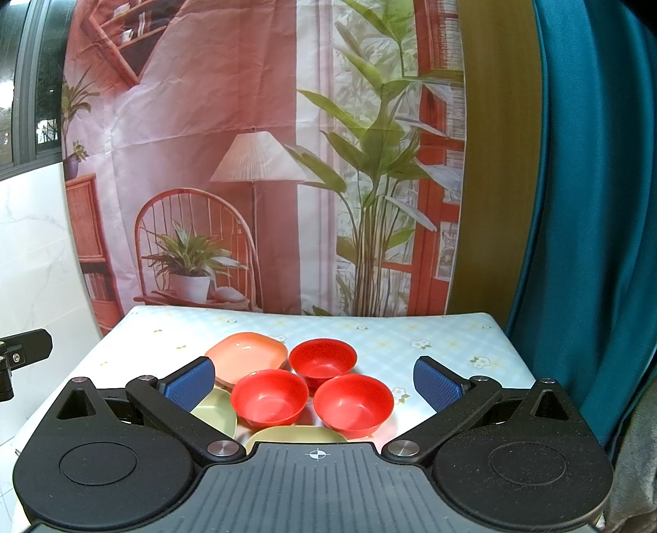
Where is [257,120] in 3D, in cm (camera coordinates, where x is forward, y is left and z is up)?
(65.2, 14.0, 39.8)

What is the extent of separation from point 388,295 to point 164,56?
0.914m

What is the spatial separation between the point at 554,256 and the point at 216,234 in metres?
0.811

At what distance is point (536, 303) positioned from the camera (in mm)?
534

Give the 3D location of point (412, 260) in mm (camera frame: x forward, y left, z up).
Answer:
(743, -241, 66)

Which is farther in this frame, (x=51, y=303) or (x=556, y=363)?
(x=51, y=303)

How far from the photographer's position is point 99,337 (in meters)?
1.168

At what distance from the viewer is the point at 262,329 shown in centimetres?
71.4

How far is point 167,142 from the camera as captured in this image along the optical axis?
0.700m

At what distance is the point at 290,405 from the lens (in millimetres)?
480

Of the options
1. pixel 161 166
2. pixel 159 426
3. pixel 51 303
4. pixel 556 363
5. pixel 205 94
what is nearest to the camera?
pixel 159 426

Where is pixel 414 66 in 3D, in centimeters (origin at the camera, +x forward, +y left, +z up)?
(54.1, -22.4, 50.3)

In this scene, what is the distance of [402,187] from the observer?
675 mm

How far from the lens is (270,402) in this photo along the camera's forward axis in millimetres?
487

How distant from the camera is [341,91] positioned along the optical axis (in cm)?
59.8

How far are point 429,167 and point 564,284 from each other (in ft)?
1.299

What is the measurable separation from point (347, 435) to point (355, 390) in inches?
3.33

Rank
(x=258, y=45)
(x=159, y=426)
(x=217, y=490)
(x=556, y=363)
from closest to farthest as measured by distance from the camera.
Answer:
(x=217, y=490)
(x=159, y=426)
(x=556, y=363)
(x=258, y=45)

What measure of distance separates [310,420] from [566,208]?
2.071ft

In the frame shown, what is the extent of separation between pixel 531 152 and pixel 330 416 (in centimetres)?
79.6

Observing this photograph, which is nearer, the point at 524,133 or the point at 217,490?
the point at 217,490

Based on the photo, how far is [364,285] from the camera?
796 millimetres

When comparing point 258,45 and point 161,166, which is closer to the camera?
point 258,45
